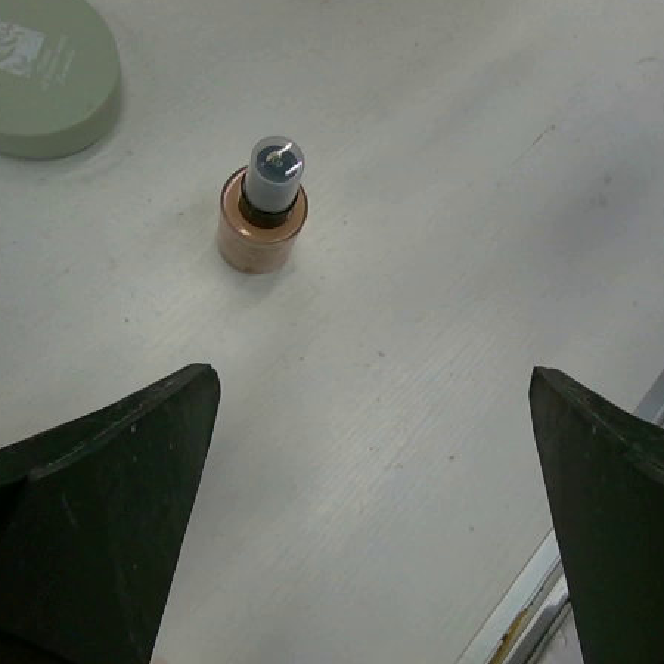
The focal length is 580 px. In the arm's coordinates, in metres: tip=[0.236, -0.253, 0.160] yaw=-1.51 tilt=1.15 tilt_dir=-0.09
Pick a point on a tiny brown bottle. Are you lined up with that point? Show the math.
Tiny brown bottle: at (263, 202)
Spot straight below the gripper: (287, 415)
Error right in the picture ≈ -0.025 m
Error up in the picture ≈ 0.075 m
Picture right, in the arm's axes = (cos(yaw), sin(yaw)) = (cos(-1.51), sin(-1.51)) = (0.061, -0.998)
Picture up, in the arm's axes = (-sin(yaw), cos(yaw)) = (0.998, 0.061)
Move = error right · picture right + error up · picture up = -0.025 · (0.061, -0.998) + 0.075 · (0.998, 0.061) = (0.073, 0.030) m
New position = tip + move = (0.236, -0.253) + (0.073, 0.030) = (0.309, -0.223) m
Distance to move = √(0.073² + 0.030²) = 0.079 m
Lined up (within 0.02 m)? 0.079 ≥ 0.02, so no
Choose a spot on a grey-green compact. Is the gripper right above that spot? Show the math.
Grey-green compact: at (24, 55)
Spot straight below the gripper: (287, 415)
Error right in the picture ≈ -0.125 m
Error up in the picture ≈ 0.147 m
Picture right, in the arm's axes = (cos(yaw), sin(yaw)) = (cos(-1.51), sin(-1.51)) = (0.061, -0.998)
Picture up, in the arm's axes = (-sin(yaw), cos(yaw)) = (0.998, 0.061)
Move = error right · picture right + error up · picture up = -0.125 · (0.061, -0.998) + 0.147 · (0.998, 0.061) = (0.139, 0.134) m
New position = tip + move = (0.236, -0.253) + (0.139, 0.134) = (0.375, -0.119) m
Distance to move = √(0.139² + 0.134²) = 0.193 m
Lined up (within 0.02 m)? 0.193 ≥ 0.02, so no
